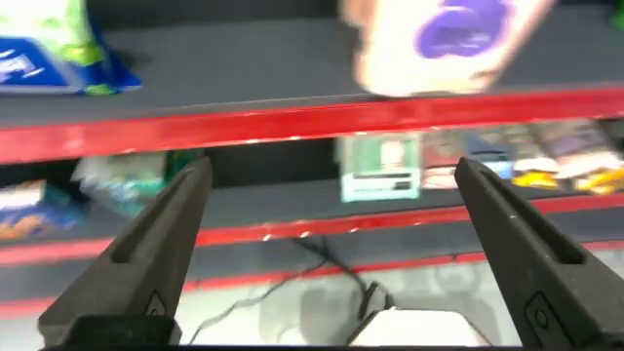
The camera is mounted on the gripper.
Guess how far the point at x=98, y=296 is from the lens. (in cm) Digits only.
7.0

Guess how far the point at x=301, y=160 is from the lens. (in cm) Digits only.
74.1

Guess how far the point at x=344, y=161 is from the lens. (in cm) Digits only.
67.6

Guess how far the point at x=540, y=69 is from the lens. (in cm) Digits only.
35.6

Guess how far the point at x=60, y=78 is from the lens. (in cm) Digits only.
30.6

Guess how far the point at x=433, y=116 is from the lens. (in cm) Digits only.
35.9

